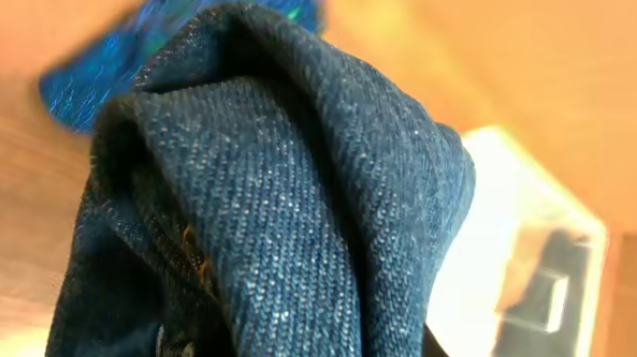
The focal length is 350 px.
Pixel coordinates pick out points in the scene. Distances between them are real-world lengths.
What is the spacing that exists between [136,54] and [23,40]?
68 millimetres

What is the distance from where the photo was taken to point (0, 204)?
0.24 meters

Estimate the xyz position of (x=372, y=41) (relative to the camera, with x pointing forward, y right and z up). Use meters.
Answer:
(0.401, 0.062, 0.160)

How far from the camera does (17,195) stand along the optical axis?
0.24 meters

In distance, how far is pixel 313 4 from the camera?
35.2cm

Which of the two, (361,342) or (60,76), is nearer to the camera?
(361,342)

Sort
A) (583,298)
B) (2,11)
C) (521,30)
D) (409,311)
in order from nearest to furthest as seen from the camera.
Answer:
1. (409,311)
2. (2,11)
3. (521,30)
4. (583,298)

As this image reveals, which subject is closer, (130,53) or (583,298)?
(130,53)

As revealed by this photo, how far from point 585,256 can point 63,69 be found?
0.72 meters

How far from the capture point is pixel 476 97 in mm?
516

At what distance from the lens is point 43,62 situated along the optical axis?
0.24 m

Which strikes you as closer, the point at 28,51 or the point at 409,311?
the point at 409,311

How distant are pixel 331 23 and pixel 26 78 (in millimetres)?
267

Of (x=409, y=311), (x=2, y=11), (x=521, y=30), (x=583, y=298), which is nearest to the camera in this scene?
(x=409, y=311)

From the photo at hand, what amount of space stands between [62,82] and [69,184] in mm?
74

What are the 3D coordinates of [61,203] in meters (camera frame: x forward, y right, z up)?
(0.254, -0.185, -0.018)

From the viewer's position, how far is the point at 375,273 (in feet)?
0.21

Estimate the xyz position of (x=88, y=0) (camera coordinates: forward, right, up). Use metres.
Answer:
(0.254, -0.168, 0.130)

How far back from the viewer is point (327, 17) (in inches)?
14.33

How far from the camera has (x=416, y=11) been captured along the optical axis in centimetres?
43.7

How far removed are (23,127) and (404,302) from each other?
286 mm

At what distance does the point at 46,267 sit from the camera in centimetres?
25.3

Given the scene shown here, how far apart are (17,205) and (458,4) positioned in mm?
512
